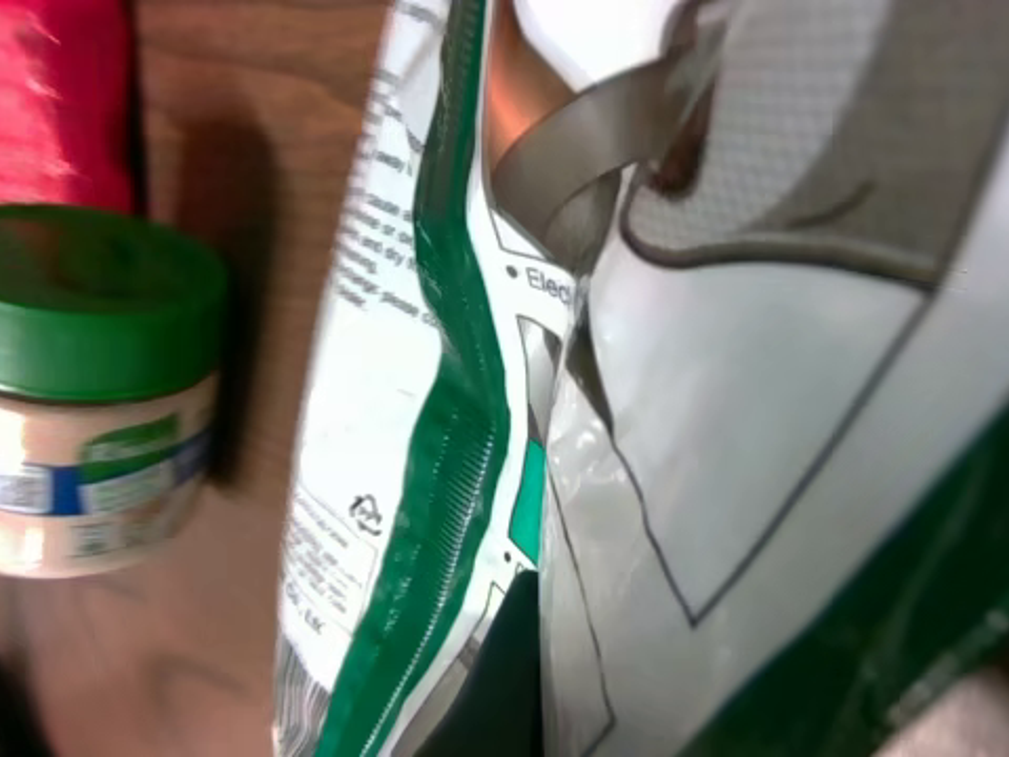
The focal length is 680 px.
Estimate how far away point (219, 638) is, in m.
0.237
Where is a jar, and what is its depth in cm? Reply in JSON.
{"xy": [70, 295], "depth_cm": 15.3}
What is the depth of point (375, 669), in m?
0.124
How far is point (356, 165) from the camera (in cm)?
15.0
